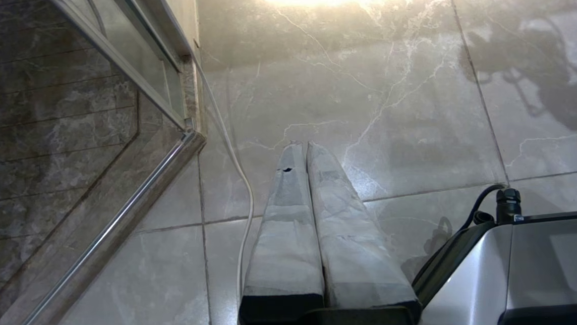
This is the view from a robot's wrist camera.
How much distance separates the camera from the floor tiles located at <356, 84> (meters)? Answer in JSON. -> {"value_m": 0.687}
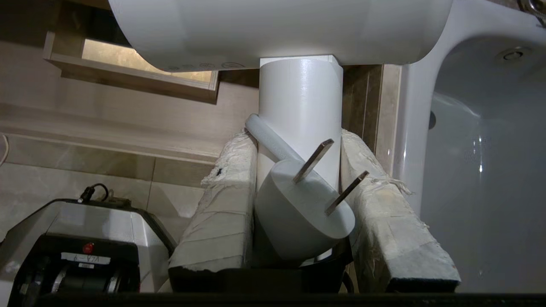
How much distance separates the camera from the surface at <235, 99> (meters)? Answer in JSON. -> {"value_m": 0.867}
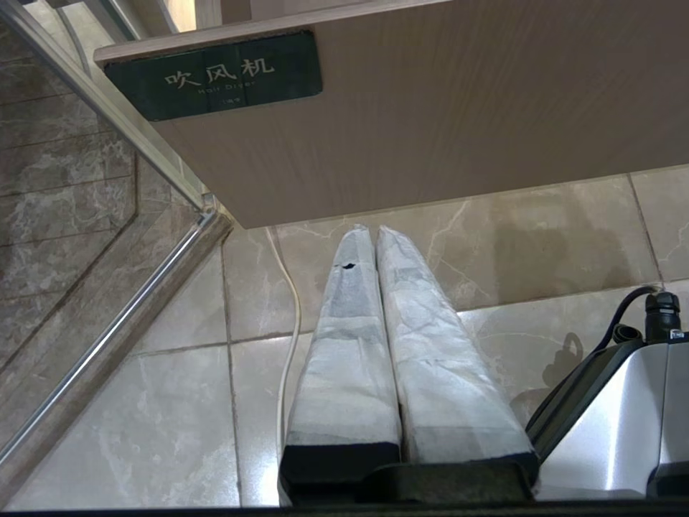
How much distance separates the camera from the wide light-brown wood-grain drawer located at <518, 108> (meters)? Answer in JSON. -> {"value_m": 0.309}
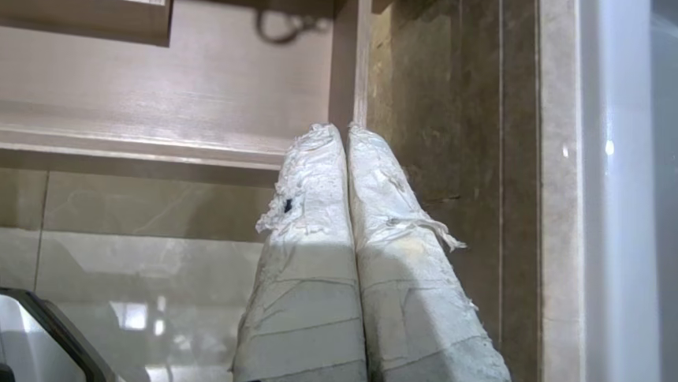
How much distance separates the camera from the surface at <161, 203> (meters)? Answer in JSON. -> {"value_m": 0.926}
